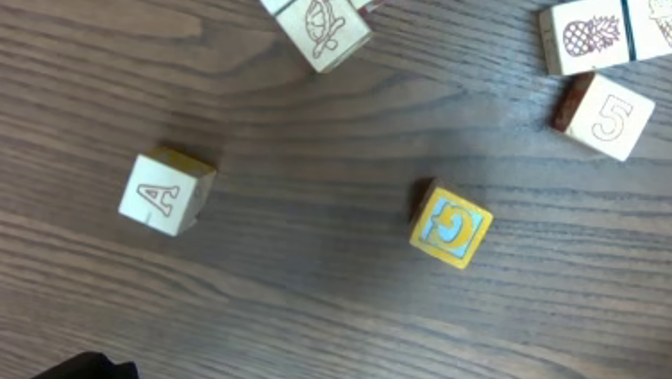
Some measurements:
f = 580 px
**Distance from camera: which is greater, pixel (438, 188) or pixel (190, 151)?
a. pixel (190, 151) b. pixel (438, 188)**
a. pixel (190, 151)

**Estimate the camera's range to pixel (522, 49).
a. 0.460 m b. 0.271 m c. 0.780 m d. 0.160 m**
b. 0.271 m

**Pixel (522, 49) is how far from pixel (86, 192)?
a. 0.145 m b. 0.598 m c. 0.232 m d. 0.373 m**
c. 0.232 m

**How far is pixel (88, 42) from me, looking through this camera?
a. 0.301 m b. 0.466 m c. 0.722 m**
a. 0.301 m

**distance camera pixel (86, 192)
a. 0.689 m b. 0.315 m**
b. 0.315 m

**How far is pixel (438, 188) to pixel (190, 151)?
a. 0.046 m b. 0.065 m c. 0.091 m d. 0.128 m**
d. 0.128 m

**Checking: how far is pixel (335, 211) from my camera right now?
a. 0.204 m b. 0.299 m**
b. 0.299 m

